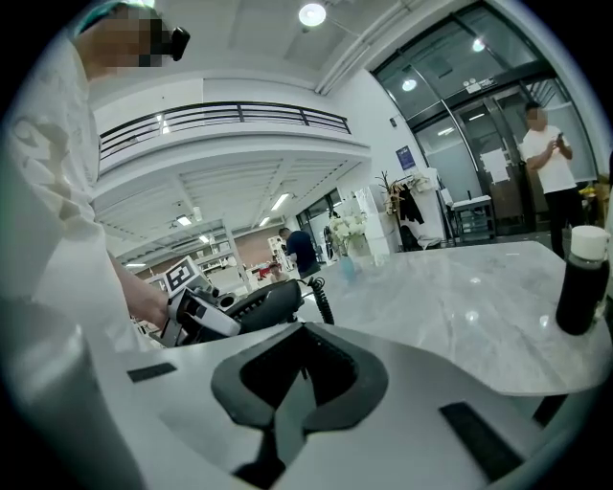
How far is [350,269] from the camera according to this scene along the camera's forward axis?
25.64 inches

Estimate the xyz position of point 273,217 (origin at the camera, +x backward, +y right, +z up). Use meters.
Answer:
(-4.262, -1.027, 0.879)

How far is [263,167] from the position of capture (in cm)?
240.8

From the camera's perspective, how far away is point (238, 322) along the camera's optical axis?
0.598 feet

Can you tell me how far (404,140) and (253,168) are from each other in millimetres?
2924

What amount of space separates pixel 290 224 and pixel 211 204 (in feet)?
7.598

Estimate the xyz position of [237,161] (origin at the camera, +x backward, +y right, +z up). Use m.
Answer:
(-1.712, -0.970, 1.181)

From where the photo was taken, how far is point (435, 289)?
1.009ft

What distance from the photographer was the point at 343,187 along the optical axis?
3580 mm

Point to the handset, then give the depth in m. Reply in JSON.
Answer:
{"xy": [256, 304], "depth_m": 0.191}

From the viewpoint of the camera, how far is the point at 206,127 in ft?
4.285

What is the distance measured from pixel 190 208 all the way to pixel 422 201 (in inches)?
178.34

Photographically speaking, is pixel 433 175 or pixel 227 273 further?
pixel 433 175

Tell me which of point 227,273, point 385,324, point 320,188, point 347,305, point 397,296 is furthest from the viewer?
point 320,188

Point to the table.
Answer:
(461, 297)

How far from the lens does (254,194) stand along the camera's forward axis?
3.295 m

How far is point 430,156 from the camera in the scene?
2059mm

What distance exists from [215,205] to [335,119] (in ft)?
11.340

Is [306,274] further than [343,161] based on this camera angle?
No
